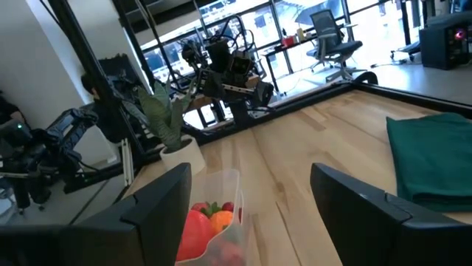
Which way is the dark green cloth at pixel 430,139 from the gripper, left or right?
right
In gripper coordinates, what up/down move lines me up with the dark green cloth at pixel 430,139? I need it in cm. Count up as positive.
-8.7
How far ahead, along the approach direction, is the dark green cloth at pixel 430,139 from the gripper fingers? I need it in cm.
25.6
